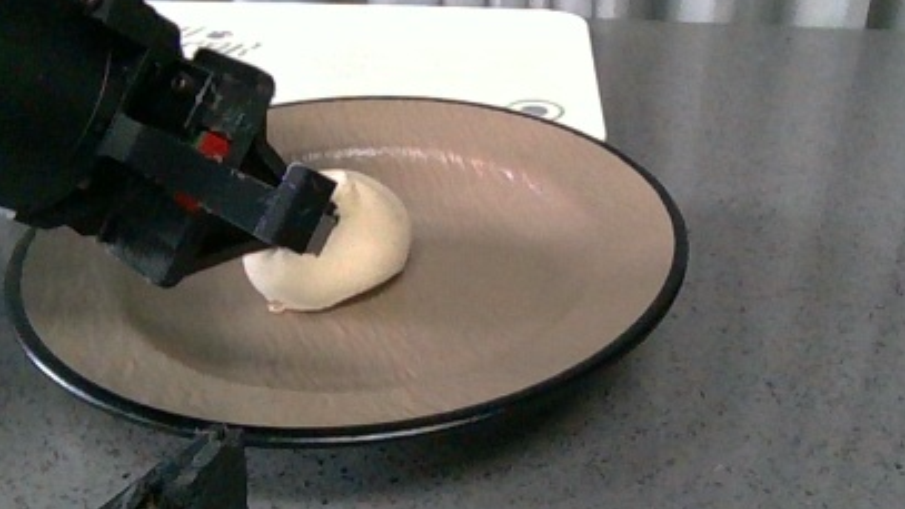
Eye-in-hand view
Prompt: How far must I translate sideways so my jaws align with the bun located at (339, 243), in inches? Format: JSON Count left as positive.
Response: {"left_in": 2.6}

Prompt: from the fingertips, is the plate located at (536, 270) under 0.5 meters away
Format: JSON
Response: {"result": true}

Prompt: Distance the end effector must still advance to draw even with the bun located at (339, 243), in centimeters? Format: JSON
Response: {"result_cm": 17.3}

